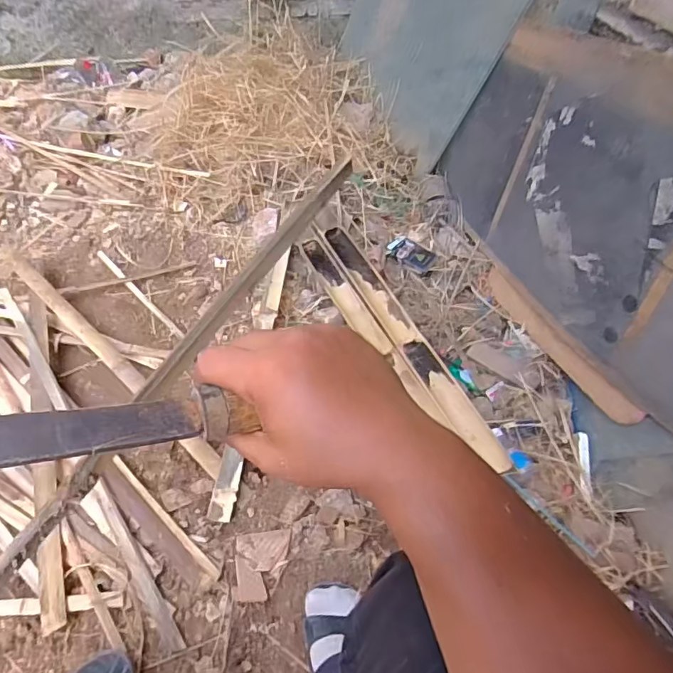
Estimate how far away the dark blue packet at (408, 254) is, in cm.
114.7
